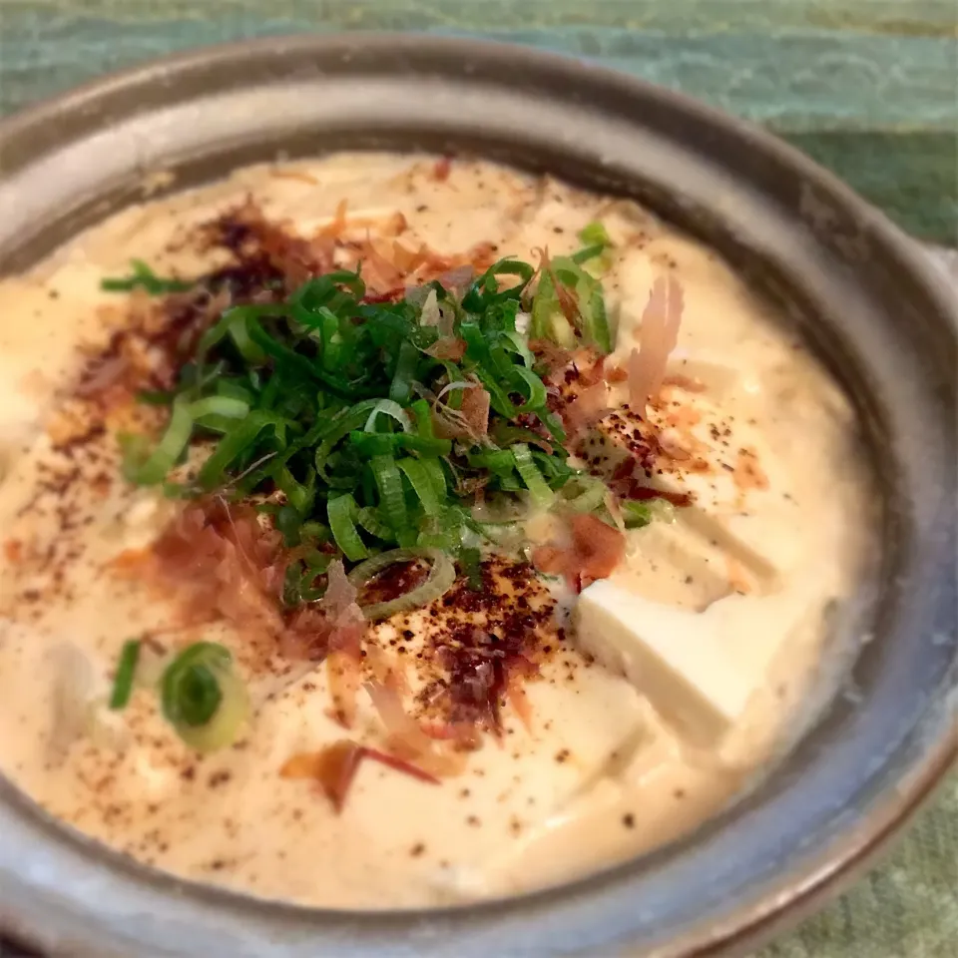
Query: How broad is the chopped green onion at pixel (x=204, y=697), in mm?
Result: ~13 mm
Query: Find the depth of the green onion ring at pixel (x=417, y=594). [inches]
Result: ~10 in
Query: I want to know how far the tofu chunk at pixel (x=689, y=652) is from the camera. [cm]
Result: ~24 cm
